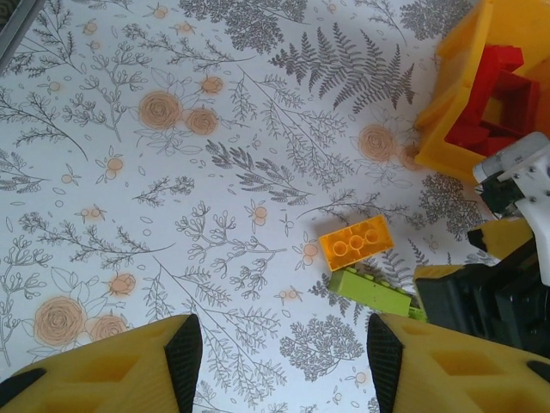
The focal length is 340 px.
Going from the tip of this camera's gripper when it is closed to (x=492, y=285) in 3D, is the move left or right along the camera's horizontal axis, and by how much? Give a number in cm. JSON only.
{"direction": "right", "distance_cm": 12.6}

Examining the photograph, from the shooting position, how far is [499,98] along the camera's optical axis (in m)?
0.368

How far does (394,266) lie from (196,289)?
0.612ft

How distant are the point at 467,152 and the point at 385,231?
4.10 inches

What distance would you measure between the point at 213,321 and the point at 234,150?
0.515ft

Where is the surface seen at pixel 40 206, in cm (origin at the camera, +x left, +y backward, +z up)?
(20.6, -28.8, 0.0)

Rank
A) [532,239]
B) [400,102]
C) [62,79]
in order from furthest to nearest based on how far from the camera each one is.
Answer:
[400,102], [62,79], [532,239]

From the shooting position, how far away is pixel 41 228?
0.285m

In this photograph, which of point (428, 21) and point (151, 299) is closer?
point (151, 299)

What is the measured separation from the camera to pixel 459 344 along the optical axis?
0.230 feet

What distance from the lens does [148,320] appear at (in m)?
0.283

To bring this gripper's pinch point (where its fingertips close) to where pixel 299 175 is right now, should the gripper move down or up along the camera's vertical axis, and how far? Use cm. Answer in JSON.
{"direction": "up", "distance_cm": 6.5}

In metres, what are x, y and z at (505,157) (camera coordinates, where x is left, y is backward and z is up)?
(-0.126, -0.183, 0.027)

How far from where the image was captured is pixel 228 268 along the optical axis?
30.0 cm

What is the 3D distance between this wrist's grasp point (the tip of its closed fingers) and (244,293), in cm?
21.1

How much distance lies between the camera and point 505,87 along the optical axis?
0.353 m

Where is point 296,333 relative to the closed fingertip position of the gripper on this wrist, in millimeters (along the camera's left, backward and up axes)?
(-15, -204, -78)

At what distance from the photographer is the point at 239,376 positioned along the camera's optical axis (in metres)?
0.285

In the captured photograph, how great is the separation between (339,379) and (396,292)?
94mm

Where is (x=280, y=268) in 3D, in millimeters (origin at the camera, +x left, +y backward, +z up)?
(-2, -306, -56)

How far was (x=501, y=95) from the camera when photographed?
364 mm

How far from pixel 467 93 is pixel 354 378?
263mm

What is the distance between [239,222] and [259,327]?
0.311 ft

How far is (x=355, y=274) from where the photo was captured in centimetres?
28.3

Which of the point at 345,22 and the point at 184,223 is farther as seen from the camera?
the point at 345,22

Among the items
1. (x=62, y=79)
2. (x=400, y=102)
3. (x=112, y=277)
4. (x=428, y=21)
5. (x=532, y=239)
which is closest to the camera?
(x=532, y=239)

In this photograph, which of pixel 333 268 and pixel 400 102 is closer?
pixel 333 268
